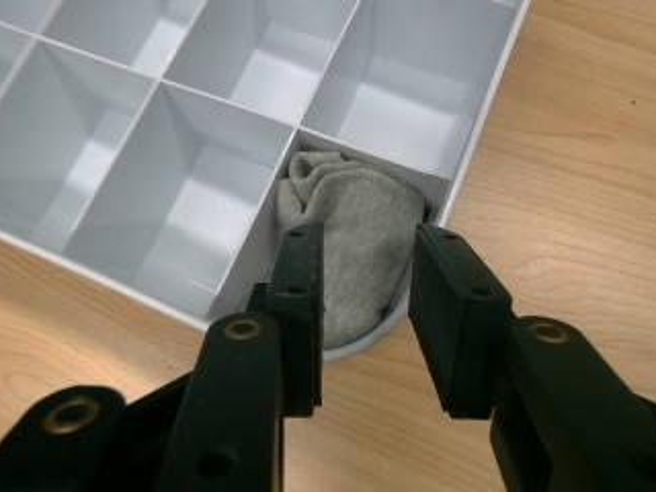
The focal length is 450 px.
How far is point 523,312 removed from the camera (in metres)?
0.198

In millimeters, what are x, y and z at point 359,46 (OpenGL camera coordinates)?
(15, 92, -204)

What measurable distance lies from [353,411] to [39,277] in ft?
0.550

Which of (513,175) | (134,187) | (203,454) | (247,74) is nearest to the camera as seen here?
(203,454)

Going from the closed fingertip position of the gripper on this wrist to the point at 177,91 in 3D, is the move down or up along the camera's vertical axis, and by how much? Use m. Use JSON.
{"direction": "up", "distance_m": 0.069}

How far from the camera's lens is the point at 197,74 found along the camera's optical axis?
0.201m

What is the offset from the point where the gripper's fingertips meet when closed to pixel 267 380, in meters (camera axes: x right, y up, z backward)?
(-0.018, -0.011, 0.053)

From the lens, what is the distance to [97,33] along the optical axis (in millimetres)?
218

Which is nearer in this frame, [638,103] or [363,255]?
[363,255]

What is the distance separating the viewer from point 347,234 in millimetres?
165

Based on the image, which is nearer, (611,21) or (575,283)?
(575,283)

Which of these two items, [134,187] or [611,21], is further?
[611,21]

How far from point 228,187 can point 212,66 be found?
5.7 centimetres

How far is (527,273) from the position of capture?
20.2 centimetres

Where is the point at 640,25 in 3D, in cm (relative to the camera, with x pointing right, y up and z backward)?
(16.2, 11.5, -22.8)

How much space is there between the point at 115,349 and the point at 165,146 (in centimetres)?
9.8

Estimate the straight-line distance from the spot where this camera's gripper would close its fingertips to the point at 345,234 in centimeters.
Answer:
5.4

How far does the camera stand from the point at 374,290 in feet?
0.537

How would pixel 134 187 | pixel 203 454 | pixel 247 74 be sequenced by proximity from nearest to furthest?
pixel 203 454 → pixel 134 187 → pixel 247 74

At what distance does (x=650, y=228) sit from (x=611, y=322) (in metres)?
0.049

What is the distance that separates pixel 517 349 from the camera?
6.7 cm

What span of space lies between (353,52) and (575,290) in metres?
0.146

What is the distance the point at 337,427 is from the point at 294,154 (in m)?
0.117

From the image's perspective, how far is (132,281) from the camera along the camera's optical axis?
19.1 cm

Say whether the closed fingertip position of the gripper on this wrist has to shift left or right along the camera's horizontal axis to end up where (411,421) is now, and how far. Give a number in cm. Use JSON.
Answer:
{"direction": "right", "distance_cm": 2.6}

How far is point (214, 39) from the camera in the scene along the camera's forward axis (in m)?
0.202

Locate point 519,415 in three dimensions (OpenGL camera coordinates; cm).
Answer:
(2.9, -2.6, -6.8)
